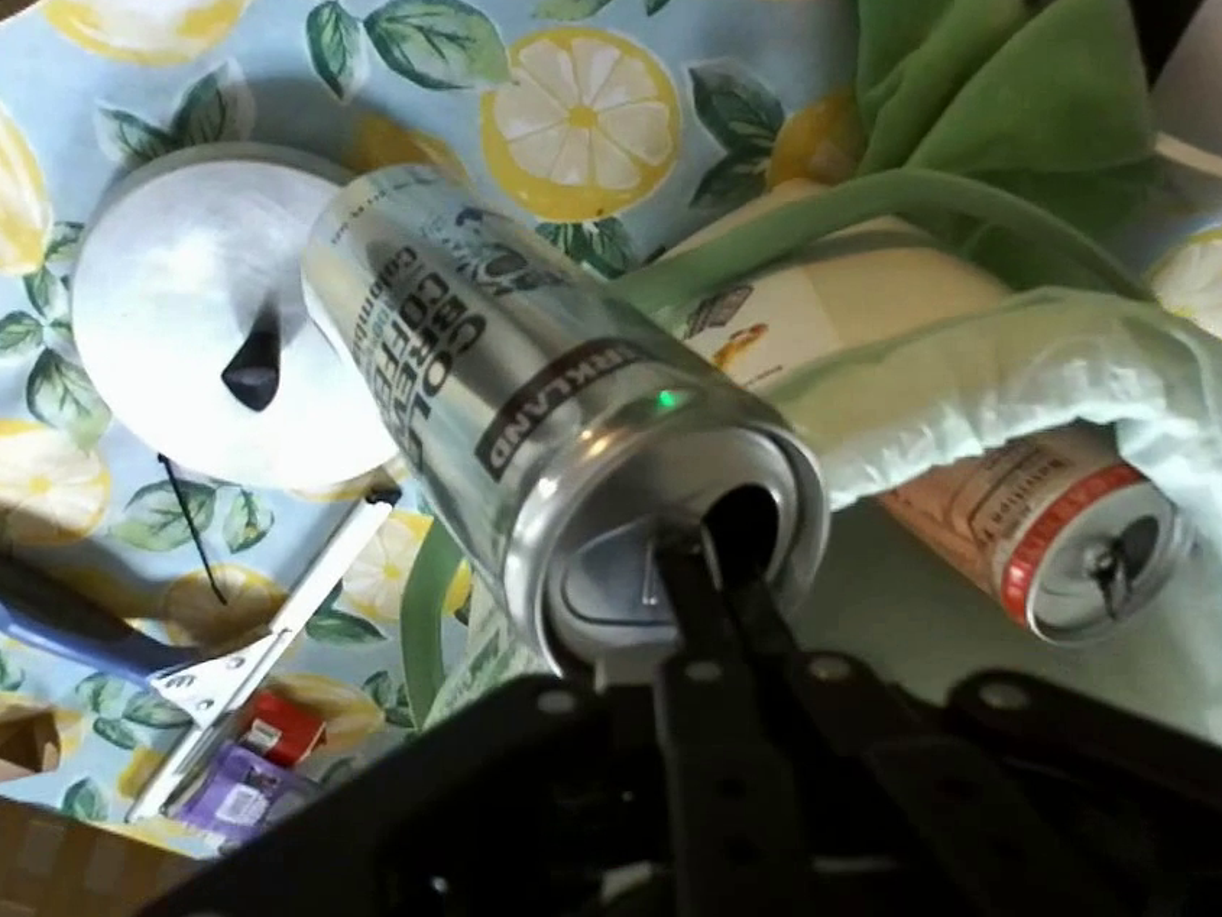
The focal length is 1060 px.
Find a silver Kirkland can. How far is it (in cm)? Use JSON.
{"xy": [582, 441], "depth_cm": 16.5}
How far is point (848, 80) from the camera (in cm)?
39.7
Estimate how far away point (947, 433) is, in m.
0.25
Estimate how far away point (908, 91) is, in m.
0.38
